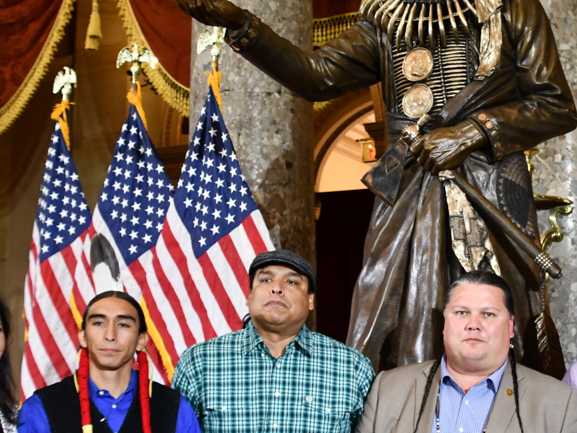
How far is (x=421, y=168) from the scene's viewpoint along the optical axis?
116 inches

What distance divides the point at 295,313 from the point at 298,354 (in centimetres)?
12

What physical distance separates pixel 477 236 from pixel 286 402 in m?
0.81

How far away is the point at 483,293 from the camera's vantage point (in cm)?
233

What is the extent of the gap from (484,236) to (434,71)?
0.58 metres

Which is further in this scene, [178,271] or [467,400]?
[178,271]

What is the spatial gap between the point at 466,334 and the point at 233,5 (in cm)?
128

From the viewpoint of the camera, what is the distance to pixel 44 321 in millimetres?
4301

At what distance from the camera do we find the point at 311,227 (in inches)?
202

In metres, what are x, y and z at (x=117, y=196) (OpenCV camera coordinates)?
(-0.79, -0.09, 4.53)

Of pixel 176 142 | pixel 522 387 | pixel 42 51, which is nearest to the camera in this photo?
pixel 522 387

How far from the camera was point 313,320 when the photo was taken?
4569 mm

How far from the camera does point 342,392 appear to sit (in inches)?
99.3

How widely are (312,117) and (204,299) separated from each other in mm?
1456

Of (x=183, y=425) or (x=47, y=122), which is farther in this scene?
(x=47, y=122)

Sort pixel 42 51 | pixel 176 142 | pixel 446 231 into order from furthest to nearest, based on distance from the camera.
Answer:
pixel 176 142
pixel 42 51
pixel 446 231

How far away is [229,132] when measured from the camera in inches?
191

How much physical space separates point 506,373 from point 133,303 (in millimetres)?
1011

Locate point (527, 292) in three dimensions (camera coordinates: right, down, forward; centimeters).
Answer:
(75, 24, 286)

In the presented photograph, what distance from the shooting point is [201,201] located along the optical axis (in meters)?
4.25

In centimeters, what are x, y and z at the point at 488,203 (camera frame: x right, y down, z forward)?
(62, -4, 285)

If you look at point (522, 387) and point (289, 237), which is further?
point (289, 237)

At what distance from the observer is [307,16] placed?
5419mm
